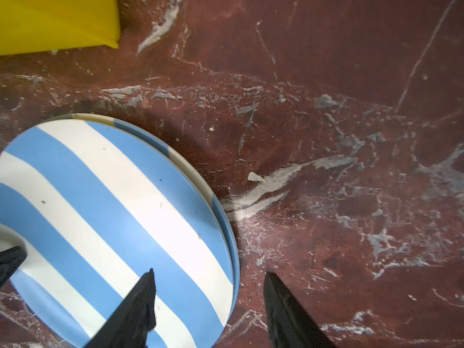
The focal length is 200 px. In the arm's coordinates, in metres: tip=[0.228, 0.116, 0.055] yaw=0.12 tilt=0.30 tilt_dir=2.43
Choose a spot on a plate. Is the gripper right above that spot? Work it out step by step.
Plate: pixel (105, 213)
Spot straight below the gripper: (215, 241)
Offset right in the picture ≈ -0.083 m
Offset up in the picture ≈ 0.009 m
Picture right, in the arm's axes = (cos(yaw), sin(yaw)) = (cos(0.12), sin(0.12)) = (0.993, 0.120)
Picture up, in the arm's axes = (-sin(yaw), cos(yaw)) = (-0.120, 0.993)
Move = offset right × picture right + offset up × picture up = -0.083 × (0.993, 0.120) + 0.009 × (-0.120, 0.993) = (-0.083, -0.001) m
Target = tip + move = (0.228, 0.116) + (-0.083, -0.001) = (0.145, 0.115) m
Length of the move = √((-0.083)² + (-0.001)²) = 0.083 m
Lined up (within 0.02 m)? 0.083 ≥ 0.02, so no
